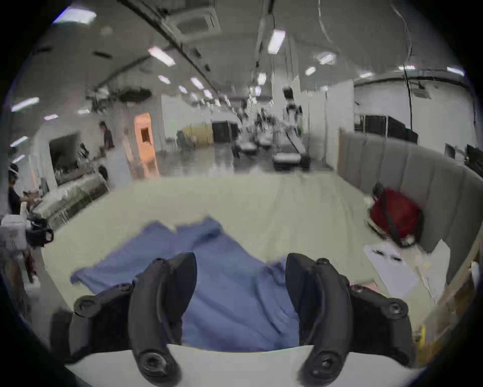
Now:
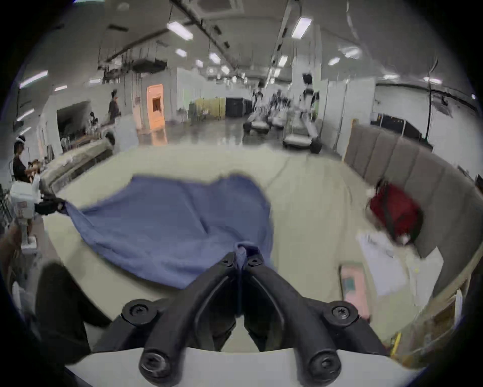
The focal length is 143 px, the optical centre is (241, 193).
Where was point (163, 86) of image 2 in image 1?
[150, 116]
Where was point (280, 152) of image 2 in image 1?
[272, 174]
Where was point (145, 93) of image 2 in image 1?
[133, 123]
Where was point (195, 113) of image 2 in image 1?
[184, 140]
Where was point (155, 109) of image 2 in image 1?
[144, 140]
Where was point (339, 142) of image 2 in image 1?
[328, 154]
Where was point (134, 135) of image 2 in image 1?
[126, 168]
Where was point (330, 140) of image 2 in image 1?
[318, 153]
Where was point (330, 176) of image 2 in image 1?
[326, 192]
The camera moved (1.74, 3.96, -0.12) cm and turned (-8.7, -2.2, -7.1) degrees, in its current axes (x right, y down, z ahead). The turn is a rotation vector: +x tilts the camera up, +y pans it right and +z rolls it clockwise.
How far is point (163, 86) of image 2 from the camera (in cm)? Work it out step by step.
Match in image 1: (150, 116)
Lens distortion: too large to triangulate
Depth by eye ≈ 503.9 cm
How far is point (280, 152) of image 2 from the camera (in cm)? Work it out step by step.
Match in image 1: (272, 174)
Lens distortion: small
With the camera's turn undone = (272, 174) rotated by (8.7, 2.2, 7.1) degrees = (282, 156)
Disparity in y = 156 − 152 = 4 px, too small to triangulate
Depth by eye ≈ 97.1 cm
